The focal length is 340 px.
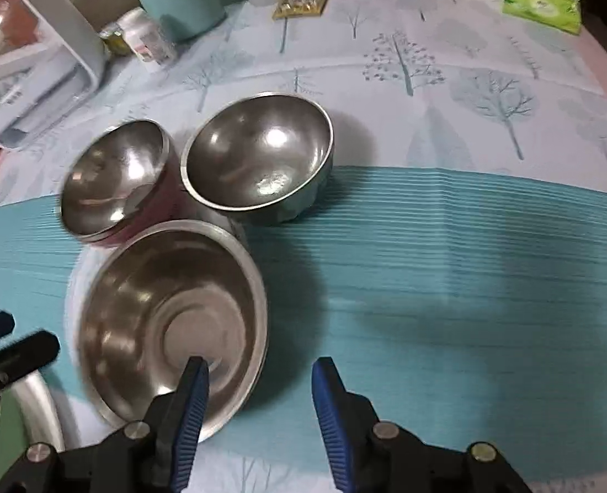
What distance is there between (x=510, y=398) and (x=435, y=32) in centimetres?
38.8

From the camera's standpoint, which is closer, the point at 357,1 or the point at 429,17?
the point at 429,17

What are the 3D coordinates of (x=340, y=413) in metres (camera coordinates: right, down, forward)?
(0.012, 0.046, 0.086)

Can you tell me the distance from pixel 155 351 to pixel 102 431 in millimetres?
93

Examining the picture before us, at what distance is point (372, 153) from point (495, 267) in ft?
0.43

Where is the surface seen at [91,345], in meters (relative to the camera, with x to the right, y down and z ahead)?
(-0.154, 0.071, 0.204)

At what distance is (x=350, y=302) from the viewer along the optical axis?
0.737 ft

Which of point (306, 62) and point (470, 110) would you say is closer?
point (470, 110)

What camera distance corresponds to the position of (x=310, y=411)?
7.82 inches

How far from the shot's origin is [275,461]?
0.19 meters

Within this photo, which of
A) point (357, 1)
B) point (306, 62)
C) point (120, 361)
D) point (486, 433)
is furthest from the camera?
point (357, 1)

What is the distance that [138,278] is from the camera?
231 millimetres

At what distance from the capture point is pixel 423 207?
0.795 ft

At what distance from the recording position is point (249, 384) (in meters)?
0.17

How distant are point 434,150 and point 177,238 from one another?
0.21 m

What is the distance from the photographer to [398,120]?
28.1 centimetres

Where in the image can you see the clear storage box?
(21, 59)

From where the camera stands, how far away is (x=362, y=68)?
1.048 feet
